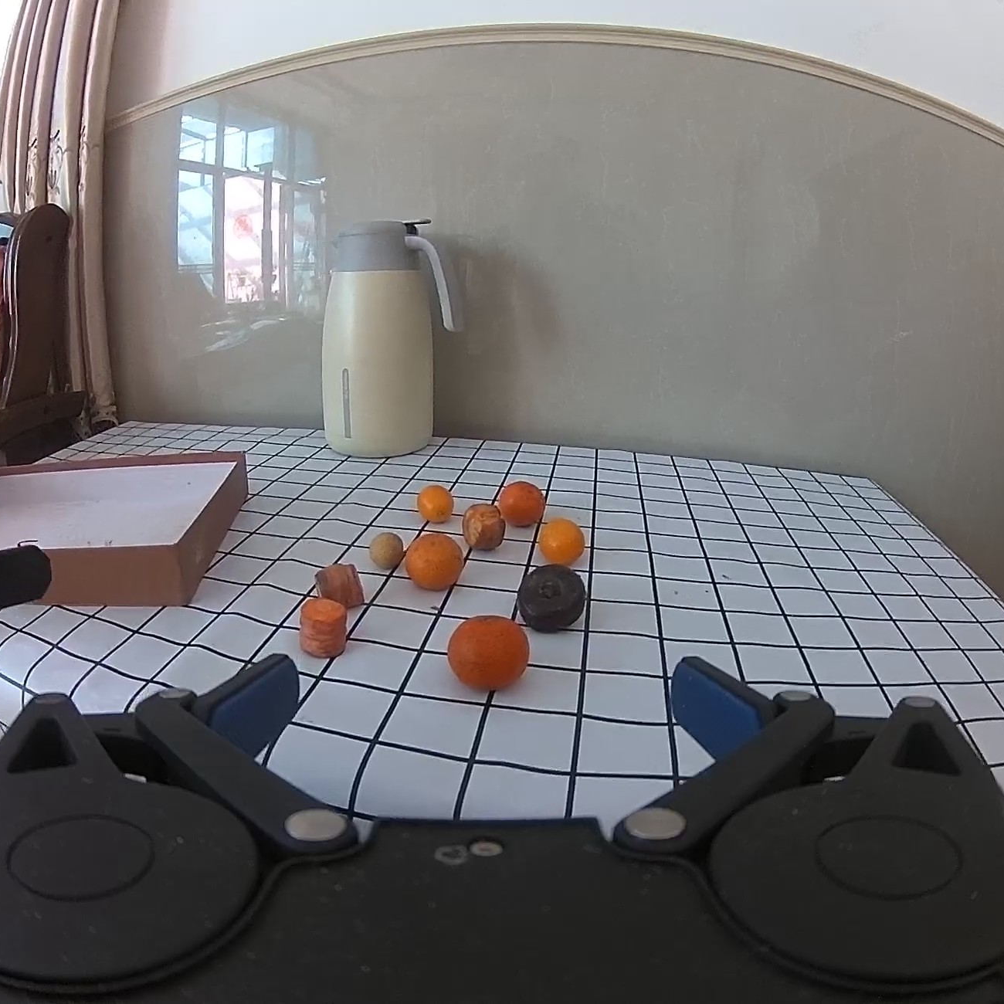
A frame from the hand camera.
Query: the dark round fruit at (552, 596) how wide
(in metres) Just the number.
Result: 0.044
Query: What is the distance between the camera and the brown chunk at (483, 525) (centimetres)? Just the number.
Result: 44.3
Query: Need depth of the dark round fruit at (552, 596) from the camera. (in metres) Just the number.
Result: 0.352
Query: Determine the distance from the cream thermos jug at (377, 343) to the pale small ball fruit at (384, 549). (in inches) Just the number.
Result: 11.8
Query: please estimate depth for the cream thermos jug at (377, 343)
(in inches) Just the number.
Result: 24.1
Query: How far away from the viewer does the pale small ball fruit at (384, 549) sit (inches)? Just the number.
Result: 16.4
